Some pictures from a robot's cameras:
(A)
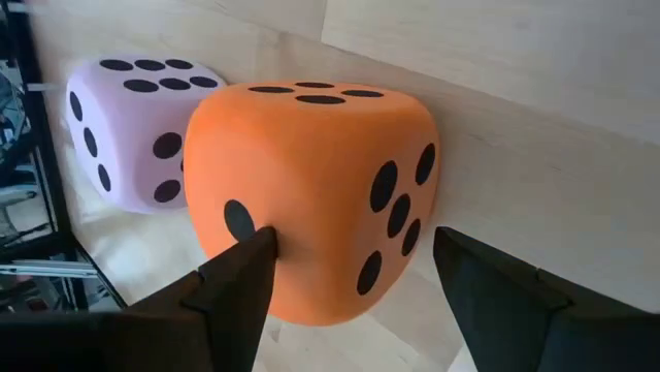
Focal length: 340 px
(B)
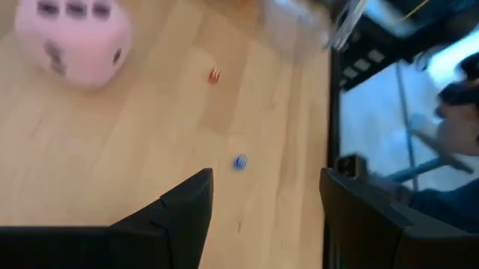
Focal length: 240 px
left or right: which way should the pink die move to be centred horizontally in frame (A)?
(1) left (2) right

2

